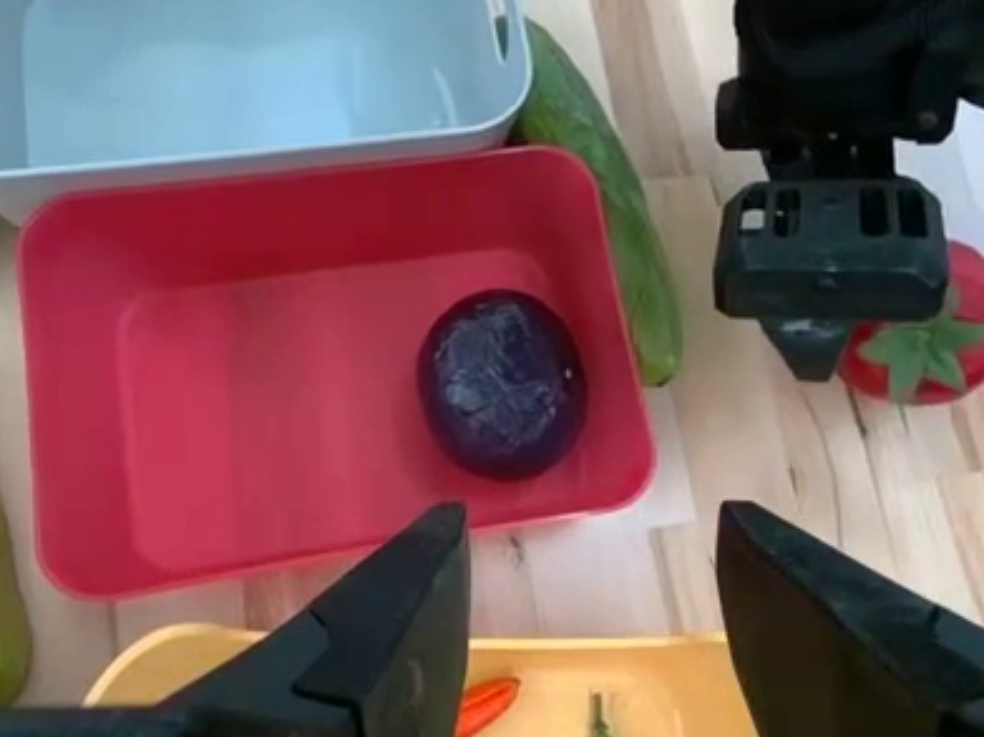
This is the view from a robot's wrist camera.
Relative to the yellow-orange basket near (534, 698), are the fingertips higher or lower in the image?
In the image, the fingertips appear higher than the yellow-orange basket near (534, 698).
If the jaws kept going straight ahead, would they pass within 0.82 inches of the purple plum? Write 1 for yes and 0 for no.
0
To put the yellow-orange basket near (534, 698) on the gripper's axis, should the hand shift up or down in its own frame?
Move the gripper down.
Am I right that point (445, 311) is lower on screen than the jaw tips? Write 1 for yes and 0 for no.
0.
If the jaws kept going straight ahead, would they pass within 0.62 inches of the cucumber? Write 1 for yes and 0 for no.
0
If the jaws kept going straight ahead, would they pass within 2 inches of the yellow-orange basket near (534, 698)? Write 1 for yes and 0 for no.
0
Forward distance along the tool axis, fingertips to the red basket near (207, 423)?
About 7.4 inches along the axis.
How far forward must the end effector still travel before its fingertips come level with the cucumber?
8.8 inches ahead.
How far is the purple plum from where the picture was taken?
I'd say 10.6 inches.
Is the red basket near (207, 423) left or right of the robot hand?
Going by the photo, left.
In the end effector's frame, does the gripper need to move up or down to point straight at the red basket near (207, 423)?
Move down.
